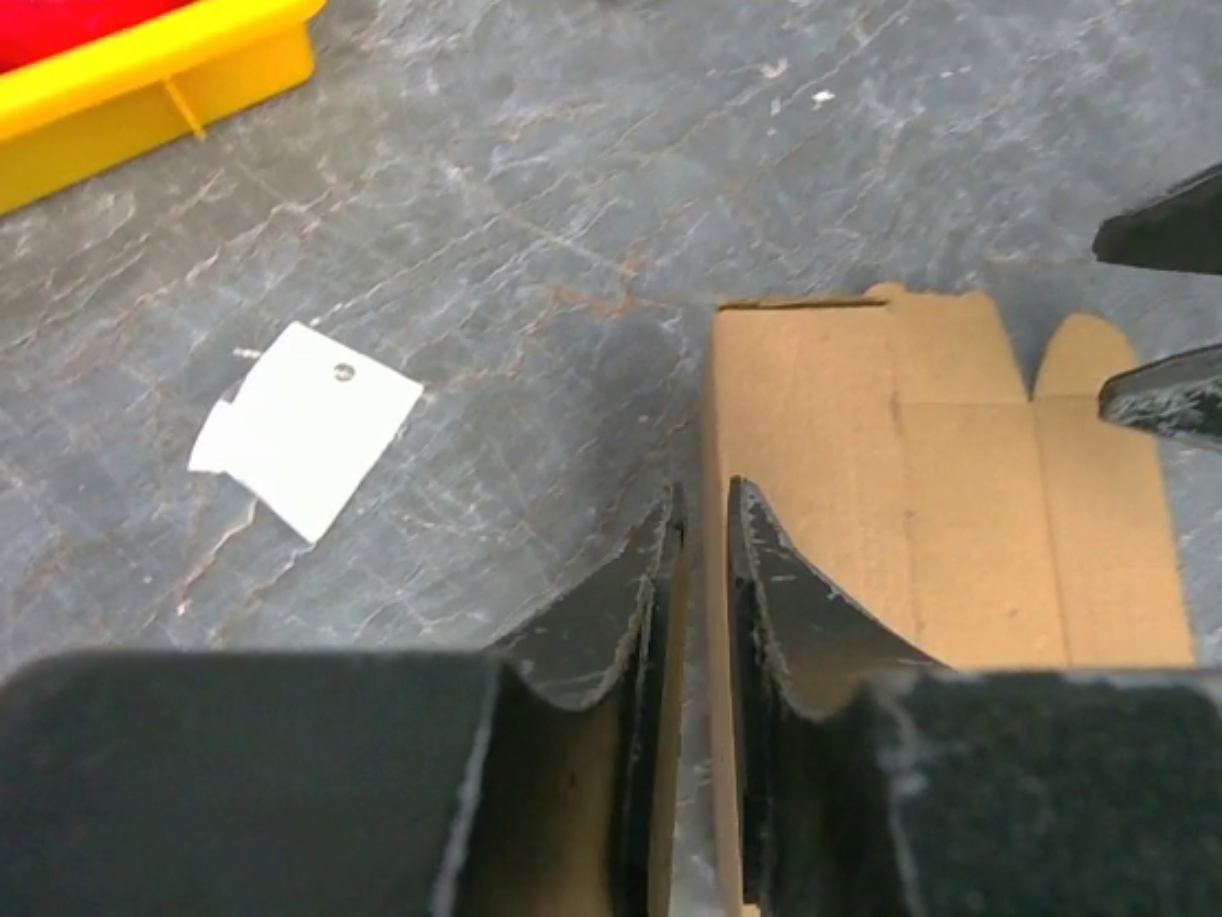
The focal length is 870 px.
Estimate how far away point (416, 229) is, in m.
0.322
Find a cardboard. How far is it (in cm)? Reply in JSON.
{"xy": [998, 522], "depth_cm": 34.0}
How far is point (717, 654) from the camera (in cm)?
7.7
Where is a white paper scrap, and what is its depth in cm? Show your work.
Pixel: (315, 412)
Edges: (259, 496), (348, 349)
Size in pixels = √((348 - 259)² + (496 - 349)²) = 172 px
Actual size ≈ 5.7 cm
Distance = focal length · actual size / size in pixels = 870 · 5.7 / 172 = 28.8 cm
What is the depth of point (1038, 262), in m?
0.379
